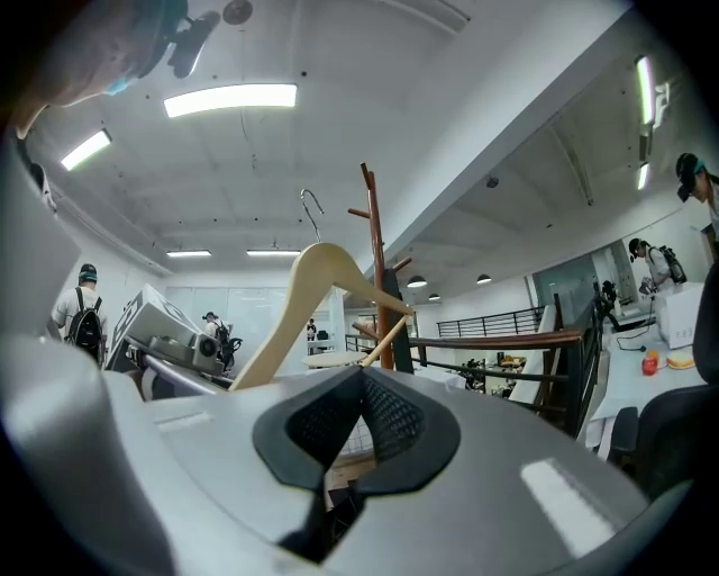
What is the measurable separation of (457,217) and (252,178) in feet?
14.36

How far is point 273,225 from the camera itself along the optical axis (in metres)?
3.81

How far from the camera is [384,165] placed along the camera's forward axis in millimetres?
2375

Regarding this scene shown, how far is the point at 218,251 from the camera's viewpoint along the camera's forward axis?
422.1cm

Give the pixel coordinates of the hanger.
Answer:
(320,271)

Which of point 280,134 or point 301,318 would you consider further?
point 280,134

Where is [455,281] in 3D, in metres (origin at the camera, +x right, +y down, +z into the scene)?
(3.794, -0.117, 6.339)

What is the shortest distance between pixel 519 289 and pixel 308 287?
653.9cm

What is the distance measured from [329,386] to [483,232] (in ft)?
17.55

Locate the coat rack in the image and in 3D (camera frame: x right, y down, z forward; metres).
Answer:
[378, 243], at (0.049, -0.122, 0.494)

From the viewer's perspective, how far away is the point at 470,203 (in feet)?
9.93

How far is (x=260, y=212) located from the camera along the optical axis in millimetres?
3317

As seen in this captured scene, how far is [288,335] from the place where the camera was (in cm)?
12.2

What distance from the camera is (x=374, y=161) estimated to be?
8.008 ft

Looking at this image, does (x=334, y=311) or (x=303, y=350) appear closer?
(x=303, y=350)

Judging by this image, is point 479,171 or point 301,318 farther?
point 479,171

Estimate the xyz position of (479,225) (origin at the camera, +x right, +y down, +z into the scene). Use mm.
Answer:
(3022, -1520, 3728)

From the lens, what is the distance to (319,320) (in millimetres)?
5309

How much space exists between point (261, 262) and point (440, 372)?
512.2 cm
